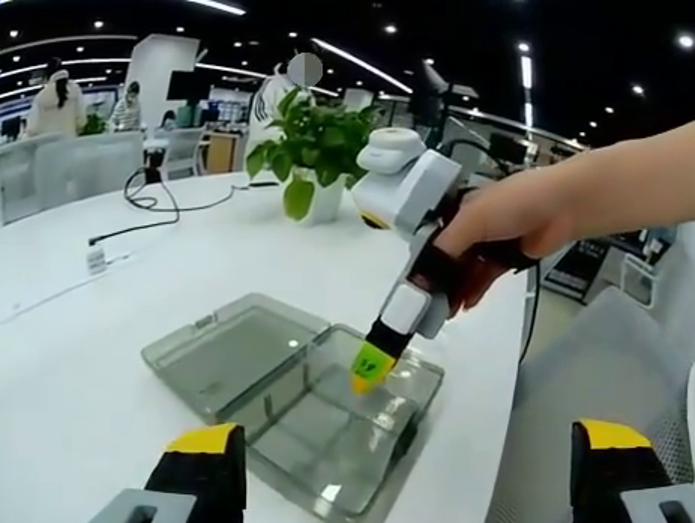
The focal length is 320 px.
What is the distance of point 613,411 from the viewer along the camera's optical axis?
166 mm

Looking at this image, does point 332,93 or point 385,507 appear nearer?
point 385,507

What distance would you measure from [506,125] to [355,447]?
5.90 meters

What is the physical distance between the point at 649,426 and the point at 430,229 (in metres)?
0.22

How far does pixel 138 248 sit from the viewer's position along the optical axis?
50.0 centimetres

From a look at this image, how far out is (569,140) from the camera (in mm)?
4279

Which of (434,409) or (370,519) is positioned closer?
(370,519)

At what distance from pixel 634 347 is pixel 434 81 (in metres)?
2.20

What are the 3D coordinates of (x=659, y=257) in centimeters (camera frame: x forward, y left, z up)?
(164.7, -252.3, 10.7)

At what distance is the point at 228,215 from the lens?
2.420 ft

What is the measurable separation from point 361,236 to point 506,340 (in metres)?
0.41

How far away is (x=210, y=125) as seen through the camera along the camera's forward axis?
458.7 centimetres

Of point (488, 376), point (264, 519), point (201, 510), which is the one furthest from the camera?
point (488, 376)

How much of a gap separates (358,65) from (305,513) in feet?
19.77

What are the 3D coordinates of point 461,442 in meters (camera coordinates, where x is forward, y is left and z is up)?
(0.237, -0.097, -0.163)

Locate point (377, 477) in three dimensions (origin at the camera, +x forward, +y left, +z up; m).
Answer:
(0.199, -0.016, -0.162)

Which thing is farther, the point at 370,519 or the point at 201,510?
the point at 370,519

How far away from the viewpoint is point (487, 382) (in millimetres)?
317

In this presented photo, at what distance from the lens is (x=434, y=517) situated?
0.17 metres

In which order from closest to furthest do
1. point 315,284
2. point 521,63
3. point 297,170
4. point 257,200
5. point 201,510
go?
point 201,510 < point 315,284 < point 297,170 < point 257,200 < point 521,63

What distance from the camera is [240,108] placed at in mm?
4731

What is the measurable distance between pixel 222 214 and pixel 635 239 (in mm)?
3314

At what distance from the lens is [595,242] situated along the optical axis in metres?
2.20
